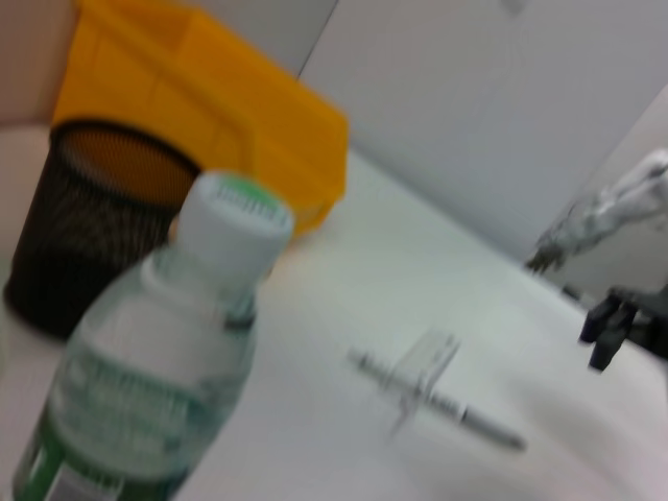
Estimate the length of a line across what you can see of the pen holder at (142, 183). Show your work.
True size ≈ 12.1 cm
Edges: (40, 329), (136, 129)
Apparent size = sqrt((136 - 40)^2 + (329 - 129)^2) = 222 px
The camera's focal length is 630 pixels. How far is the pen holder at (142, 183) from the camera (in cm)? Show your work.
Depth = focal length * true size / apparent size = 630 * 12.1 / 222 = 34.3 cm
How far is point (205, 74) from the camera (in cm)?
57.9
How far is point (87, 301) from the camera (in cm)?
32.9
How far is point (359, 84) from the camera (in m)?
0.866
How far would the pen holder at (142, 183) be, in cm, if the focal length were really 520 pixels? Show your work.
Depth = focal length * true size / apparent size = 520 * 12.1 / 222 = 28.3 cm
